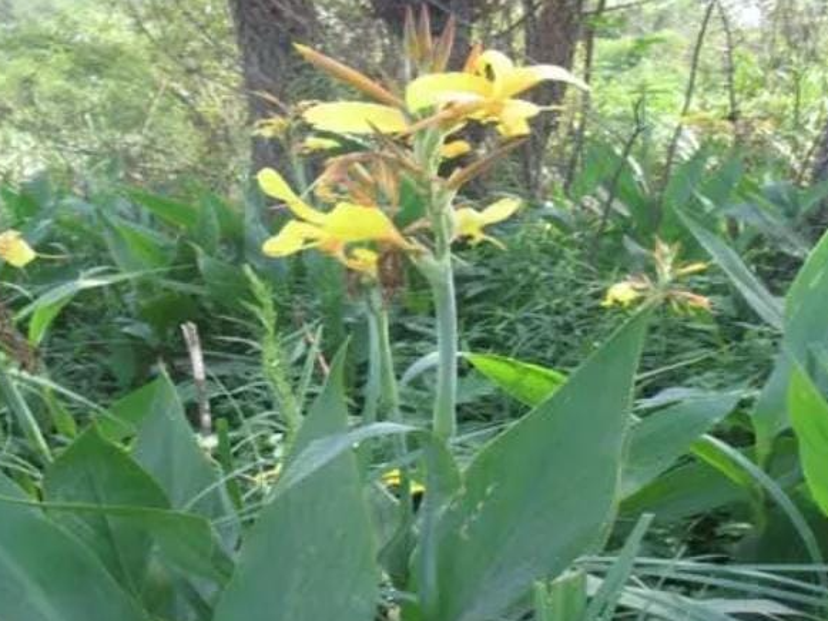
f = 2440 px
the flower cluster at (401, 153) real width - 0.2 m
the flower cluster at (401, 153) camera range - 1.3 m
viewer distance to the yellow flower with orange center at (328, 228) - 1.3 m
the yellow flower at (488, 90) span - 0.1 m
